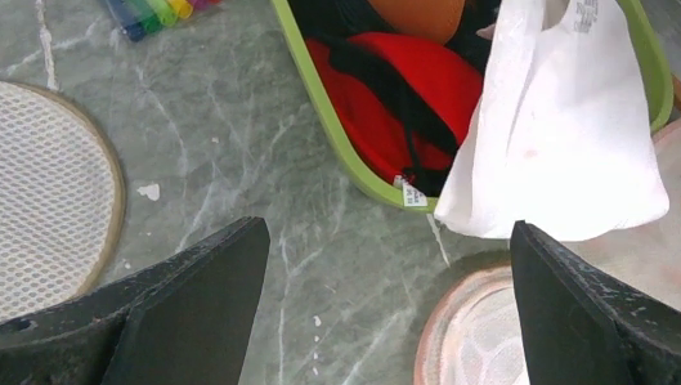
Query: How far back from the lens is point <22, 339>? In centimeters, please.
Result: 7.5
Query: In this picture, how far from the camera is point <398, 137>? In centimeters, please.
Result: 37.6
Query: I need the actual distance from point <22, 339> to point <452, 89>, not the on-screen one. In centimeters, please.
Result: 28.6
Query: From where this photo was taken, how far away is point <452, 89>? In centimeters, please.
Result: 32.8
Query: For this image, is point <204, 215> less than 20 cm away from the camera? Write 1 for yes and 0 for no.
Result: 0
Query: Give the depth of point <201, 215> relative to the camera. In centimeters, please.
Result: 37.5
